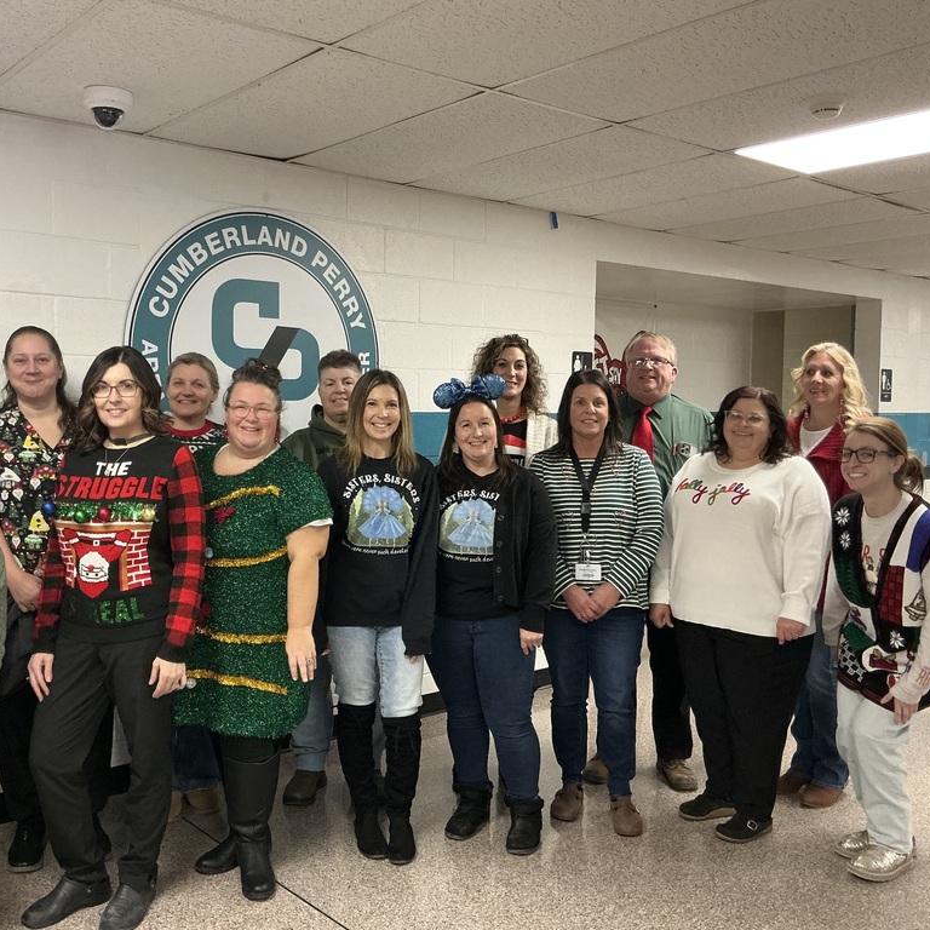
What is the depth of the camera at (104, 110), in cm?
320.0
